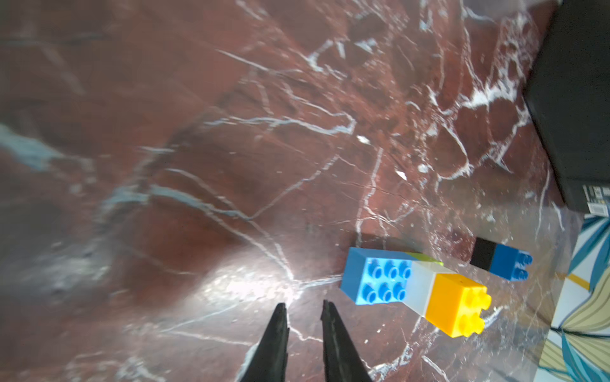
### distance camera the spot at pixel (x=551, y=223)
383 mm.

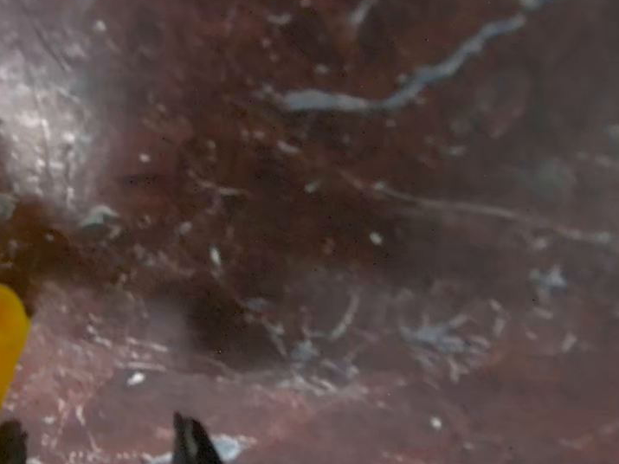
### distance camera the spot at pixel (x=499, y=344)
111 mm.

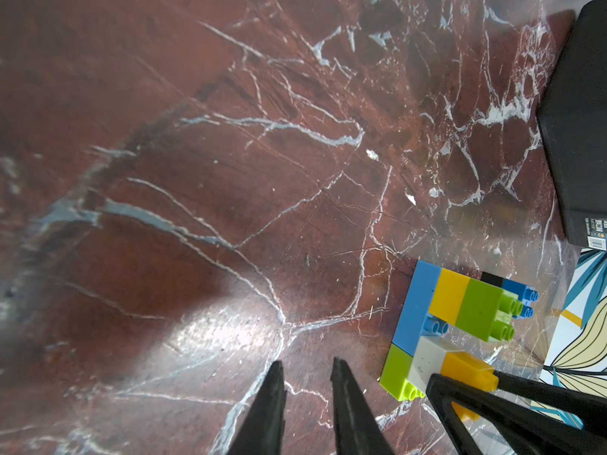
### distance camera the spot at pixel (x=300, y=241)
132 mm.

